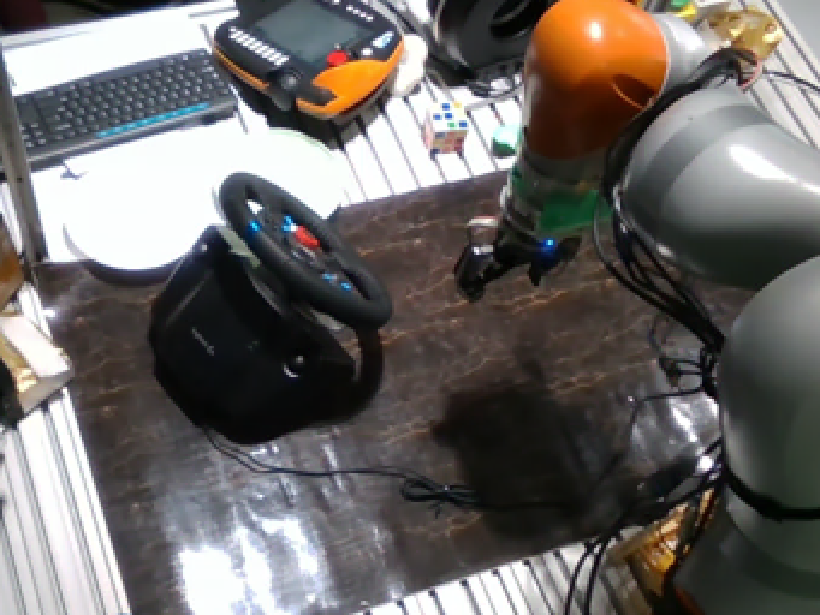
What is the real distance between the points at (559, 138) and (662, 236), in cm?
20.0
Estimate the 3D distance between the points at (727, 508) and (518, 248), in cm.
43.6
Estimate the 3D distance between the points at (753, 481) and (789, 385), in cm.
11.5
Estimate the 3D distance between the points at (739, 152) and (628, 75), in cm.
16.9
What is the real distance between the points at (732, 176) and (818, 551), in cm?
29.0
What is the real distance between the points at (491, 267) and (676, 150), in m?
0.425
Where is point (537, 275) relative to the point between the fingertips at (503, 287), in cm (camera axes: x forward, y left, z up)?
0.0, -4.1, 1.5
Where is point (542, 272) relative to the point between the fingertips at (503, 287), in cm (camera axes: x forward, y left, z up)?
-1.4, -4.5, 1.6
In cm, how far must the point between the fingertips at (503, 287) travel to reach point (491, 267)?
7.5
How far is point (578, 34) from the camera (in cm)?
94.9
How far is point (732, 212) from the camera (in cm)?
82.1
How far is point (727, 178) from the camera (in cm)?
82.3
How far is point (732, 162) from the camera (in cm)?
82.5
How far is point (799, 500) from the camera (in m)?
0.781
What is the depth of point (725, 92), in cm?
88.3
